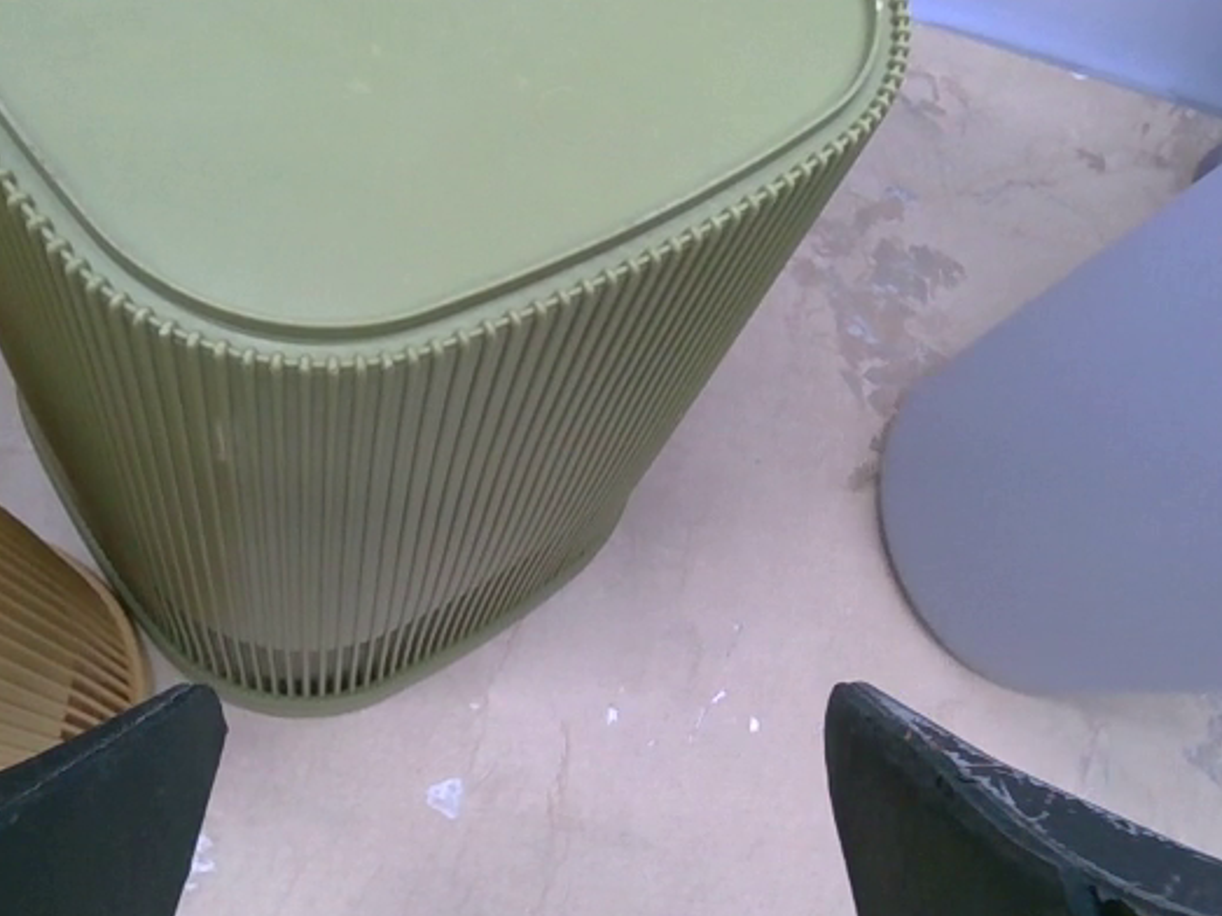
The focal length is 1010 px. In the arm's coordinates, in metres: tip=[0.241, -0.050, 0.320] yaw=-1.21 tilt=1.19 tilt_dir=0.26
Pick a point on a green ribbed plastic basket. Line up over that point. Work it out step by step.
Green ribbed plastic basket: at (379, 216)
Where the gripper would land: (376, 819)
Gap right in the picture ≈ -0.027 m
Gap up in the picture ≈ 0.086 m
Picture right, in the arm's axes = (cos(yaw), sin(yaw)) = (cos(-1.21), sin(-1.21)) = (0.353, -0.936)
Picture up, in the arm's axes = (-sin(yaw), cos(yaw)) = (0.936, 0.353)
Move = gap right × picture right + gap up × picture up = -0.027 × (0.353, -0.936) + 0.086 × (0.936, 0.353) = (0.071, 0.056) m
New position = tip + move = (0.241, -0.050) + (0.071, 0.056) = (0.312, 0.006) m
Distance to move = √(0.071² + 0.056²) = 0.090 m
Already lined up (within 0.02 m)? 0.090 ≥ 0.02, so no
